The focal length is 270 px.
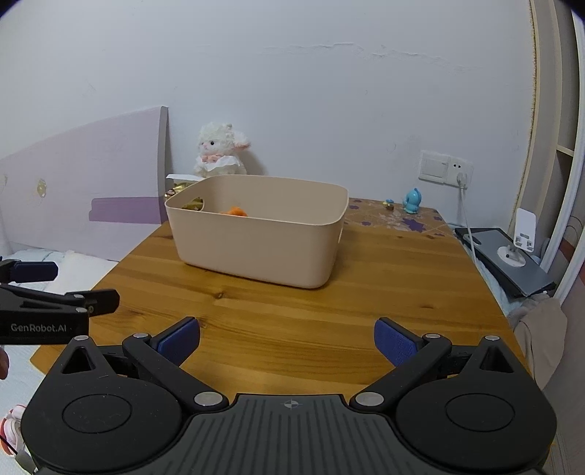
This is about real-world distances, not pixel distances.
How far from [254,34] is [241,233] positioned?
25.12 inches

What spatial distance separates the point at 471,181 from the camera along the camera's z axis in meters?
0.699

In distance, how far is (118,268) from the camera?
0.471 meters

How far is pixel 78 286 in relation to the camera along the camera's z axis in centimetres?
81.5

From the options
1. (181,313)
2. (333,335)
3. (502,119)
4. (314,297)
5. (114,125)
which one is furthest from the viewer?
(114,125)

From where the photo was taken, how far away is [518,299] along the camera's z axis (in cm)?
49.0

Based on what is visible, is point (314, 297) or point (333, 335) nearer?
point (333, 335)

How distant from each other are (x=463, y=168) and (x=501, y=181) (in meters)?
0.161

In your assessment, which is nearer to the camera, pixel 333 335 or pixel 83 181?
pixel 333 335

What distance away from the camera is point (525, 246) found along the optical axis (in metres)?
0.509

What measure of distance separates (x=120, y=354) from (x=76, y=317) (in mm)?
81

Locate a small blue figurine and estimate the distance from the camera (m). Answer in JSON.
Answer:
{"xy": [412, 201], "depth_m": 0.701}

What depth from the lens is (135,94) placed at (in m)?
0.713

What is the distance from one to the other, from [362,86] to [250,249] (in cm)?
57.5

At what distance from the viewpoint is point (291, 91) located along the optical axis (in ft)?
2.194

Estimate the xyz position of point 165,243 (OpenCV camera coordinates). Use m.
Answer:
(-0.272, -0.033, 0.557)

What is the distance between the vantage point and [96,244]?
3.036 ft

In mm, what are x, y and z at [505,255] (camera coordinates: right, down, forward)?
(611, -6, 596)
